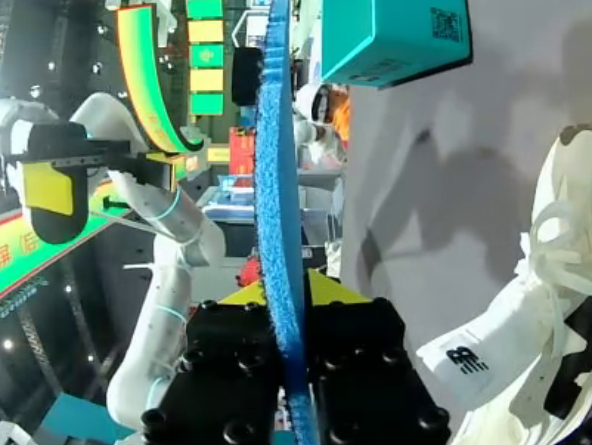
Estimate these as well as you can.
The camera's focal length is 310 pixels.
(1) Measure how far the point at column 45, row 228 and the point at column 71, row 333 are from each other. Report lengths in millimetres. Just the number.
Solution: 7402
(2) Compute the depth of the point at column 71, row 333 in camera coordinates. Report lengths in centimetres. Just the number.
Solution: 532.8
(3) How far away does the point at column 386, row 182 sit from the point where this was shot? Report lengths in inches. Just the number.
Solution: 25.9
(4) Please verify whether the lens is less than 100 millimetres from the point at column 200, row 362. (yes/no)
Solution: Yes.
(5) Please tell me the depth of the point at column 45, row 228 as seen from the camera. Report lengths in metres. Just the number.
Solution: 0.216
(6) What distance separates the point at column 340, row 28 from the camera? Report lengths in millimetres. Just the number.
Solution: 571
